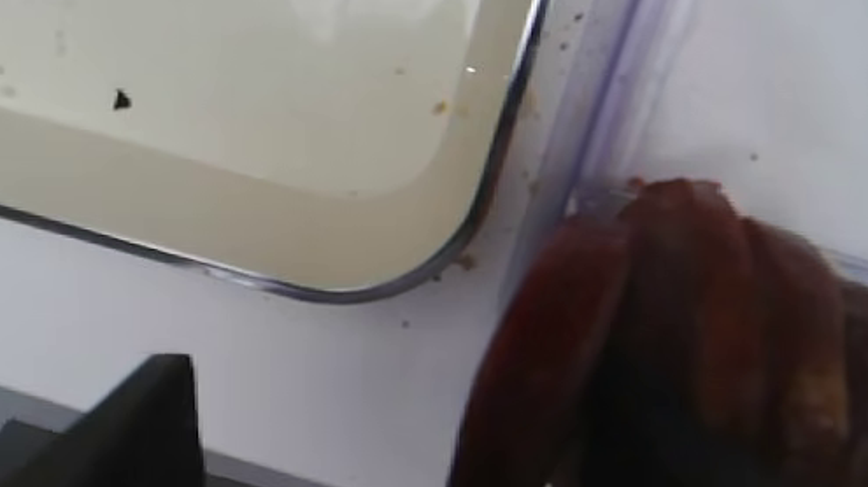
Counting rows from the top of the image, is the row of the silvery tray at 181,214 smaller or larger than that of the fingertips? smaller
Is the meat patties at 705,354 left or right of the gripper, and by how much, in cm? right by 3.7 cm
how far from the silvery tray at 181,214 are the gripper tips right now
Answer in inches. 2.6 in
